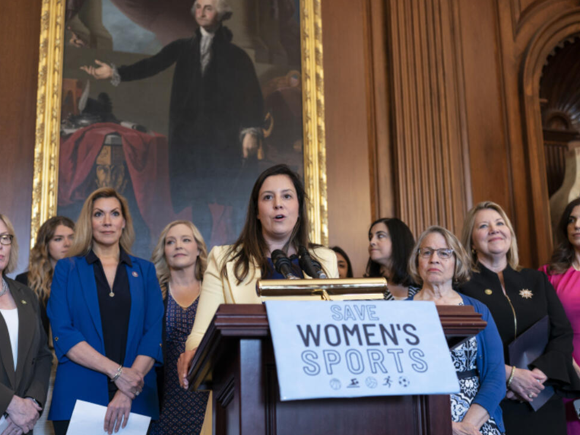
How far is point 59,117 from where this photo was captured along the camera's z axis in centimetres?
517

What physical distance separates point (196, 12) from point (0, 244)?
122 inches

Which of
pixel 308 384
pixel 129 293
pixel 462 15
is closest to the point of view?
pixel 308 384

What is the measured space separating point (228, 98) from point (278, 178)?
3.25 meters

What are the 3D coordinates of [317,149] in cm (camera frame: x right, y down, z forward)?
(23, -56, 569)

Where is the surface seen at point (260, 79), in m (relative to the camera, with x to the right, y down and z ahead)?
(-0.24, -1.15, 5.72)

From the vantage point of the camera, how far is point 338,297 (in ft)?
6.50

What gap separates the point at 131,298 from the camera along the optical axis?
140 inches

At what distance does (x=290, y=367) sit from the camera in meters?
1.48

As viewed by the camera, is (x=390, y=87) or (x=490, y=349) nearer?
(x=490, y=349)

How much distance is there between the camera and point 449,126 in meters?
6.14

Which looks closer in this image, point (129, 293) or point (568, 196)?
point (129, 293)

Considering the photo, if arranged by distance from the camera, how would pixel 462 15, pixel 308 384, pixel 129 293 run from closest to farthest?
pixel 308 384 < pixel 129 293 < pixel 462 15

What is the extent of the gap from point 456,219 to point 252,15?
247 cm

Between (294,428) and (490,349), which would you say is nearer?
(294,428)

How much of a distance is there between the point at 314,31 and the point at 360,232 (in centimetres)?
178

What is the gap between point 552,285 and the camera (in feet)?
12.4

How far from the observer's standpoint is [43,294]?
4011 millimetres

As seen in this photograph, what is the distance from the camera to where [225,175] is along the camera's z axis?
17.8ft

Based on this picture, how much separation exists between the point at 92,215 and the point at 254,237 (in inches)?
61.9

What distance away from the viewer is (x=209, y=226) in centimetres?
532

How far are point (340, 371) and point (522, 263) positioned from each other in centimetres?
499

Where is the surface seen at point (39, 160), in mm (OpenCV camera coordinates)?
(-1861, -424, 5044)
